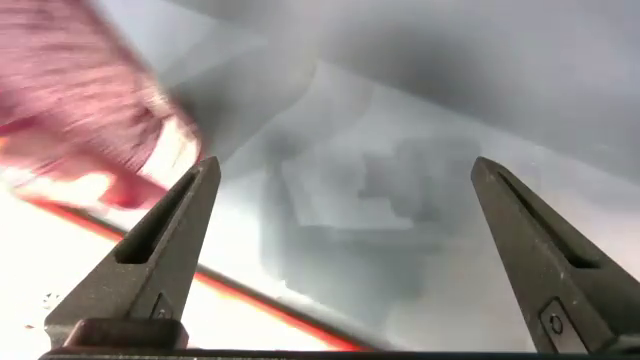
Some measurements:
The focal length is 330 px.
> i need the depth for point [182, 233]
about 92 mm
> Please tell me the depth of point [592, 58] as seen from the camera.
about 221 mm
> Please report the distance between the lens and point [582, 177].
about 196 mm
